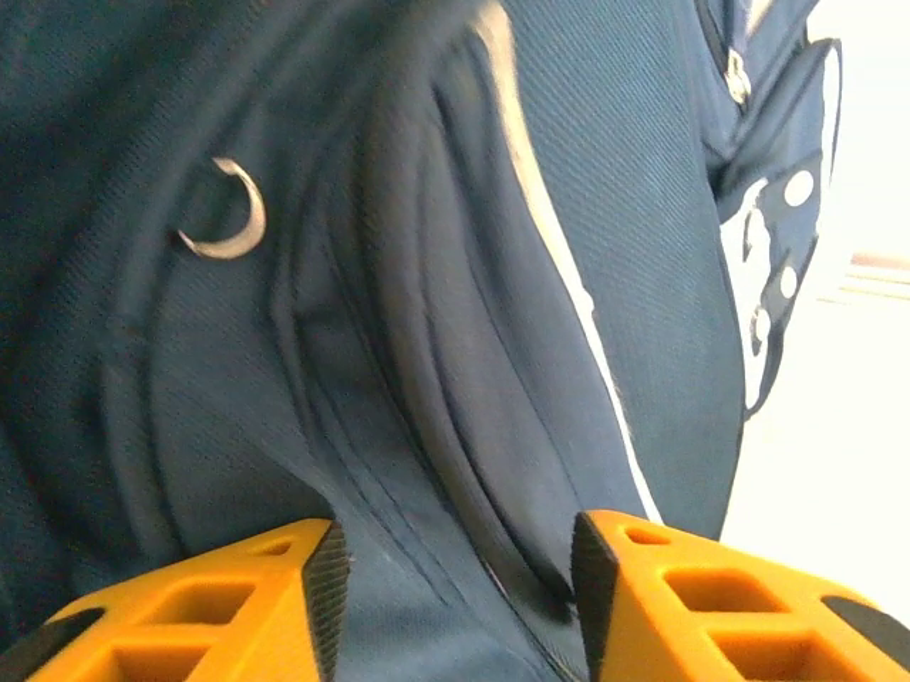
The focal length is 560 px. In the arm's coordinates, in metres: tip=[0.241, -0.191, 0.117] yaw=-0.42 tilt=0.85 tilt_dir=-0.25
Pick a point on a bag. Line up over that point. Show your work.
Bag: pixel (597, 242)
Going straight down, the gripper lands at: (428, 524)
Error right in the image ≈ 0.063 m
Error up in the image ≈ 0.042 m
Image right, in the arm's axes = (cos(yaw), sin(yaw)) = (cos(-0.42), sin(-0.42)) = (0.913, -0.408)
Image up, in the arm's axes = (-sin(yaw), cos(yaw)) = (0.408, 0.913)
Move = error right × image right + error up × image up = 0.063 × (0.913, -0.408) + 0.042 × (0.408, 0.913) = (0.075, 0.013) m
Goal = tip + move = (0.241, -0.191) + (0.075, 0.013) = (0.316, -0.178) m
Distance to move = √(0.075² + 0.013²) = 0.076 m
Lined up before the move (within 0.02 m)? 0.076 ≥ 0.02, so no
